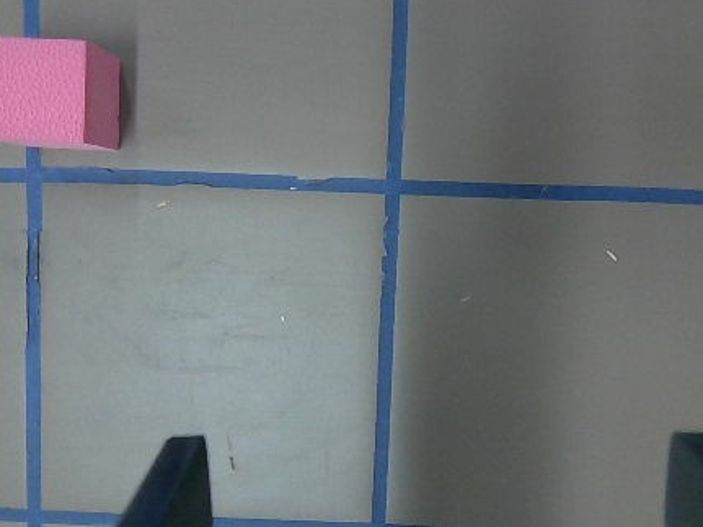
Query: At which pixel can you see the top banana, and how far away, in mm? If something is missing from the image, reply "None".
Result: None
